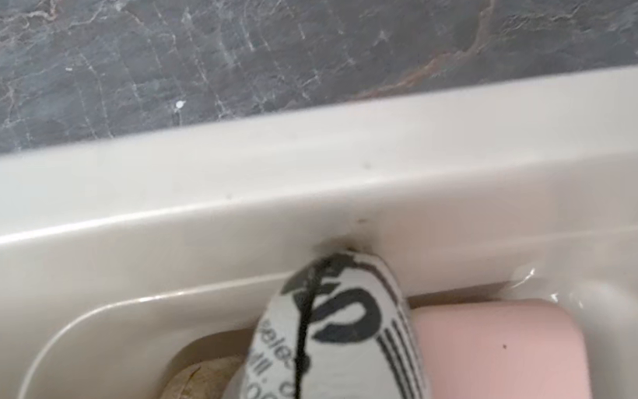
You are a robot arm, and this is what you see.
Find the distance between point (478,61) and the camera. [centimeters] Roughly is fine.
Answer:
Depth: 27 centimeters.
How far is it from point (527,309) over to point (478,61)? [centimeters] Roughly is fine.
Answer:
Around 14 centimeters.
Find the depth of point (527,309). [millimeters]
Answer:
Depth: 172 millimeters.
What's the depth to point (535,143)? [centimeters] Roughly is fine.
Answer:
I'd estimate 8 centimeters.
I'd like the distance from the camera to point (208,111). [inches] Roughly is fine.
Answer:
Point (208,111) sits about 11 inches away.
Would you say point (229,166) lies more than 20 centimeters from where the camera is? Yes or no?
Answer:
no
